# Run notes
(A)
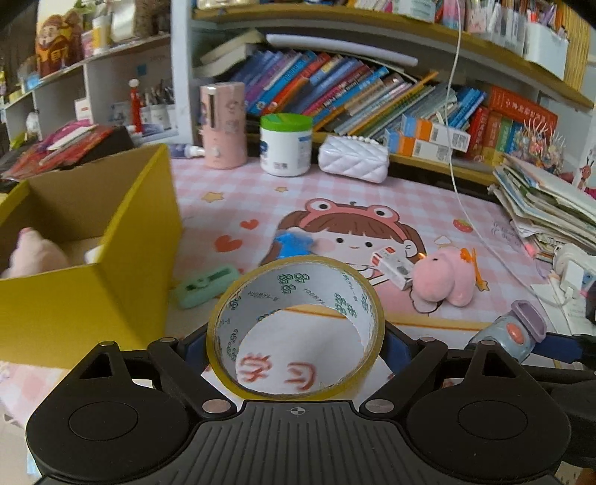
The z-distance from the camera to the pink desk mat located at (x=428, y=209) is 0.43 m.
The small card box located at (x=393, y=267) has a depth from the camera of 0.29 m.
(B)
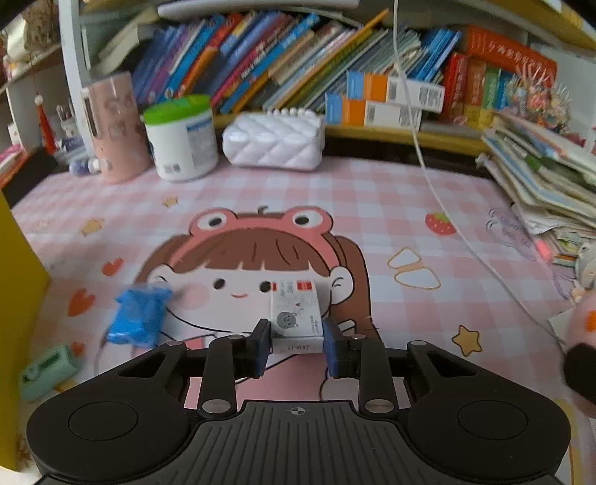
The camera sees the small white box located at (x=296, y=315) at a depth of 0.16 m.
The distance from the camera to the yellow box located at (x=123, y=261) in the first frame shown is 0.16 m.
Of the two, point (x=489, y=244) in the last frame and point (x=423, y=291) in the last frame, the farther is point (x=489, y=244) in the last frame.
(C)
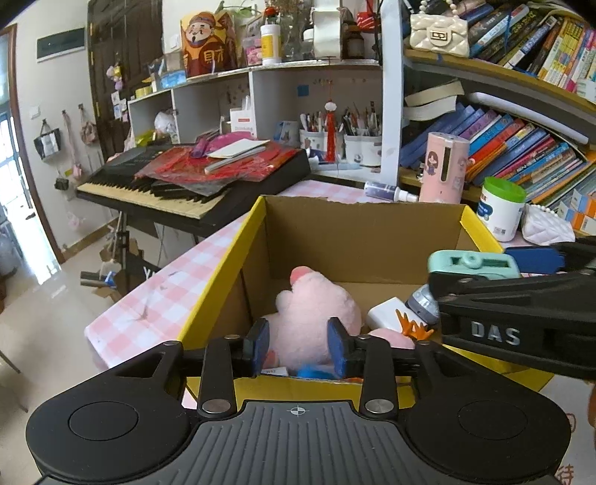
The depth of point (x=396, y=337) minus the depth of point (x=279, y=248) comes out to -0.13 m.
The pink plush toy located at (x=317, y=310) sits 0.22 m from the camera.
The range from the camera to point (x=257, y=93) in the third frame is 0.71 m.
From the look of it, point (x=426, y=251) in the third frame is 0.31 m from the camera.
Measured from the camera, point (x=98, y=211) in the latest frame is 1.99 m away.
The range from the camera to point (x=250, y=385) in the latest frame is 0.12 m.
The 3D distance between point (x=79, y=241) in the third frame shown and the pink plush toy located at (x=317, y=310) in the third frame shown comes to 2.56 m.
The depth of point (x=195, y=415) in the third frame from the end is 0.06 m.
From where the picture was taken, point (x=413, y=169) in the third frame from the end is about 0.53 m away.
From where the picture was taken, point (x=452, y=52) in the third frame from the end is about 0.42 m away.
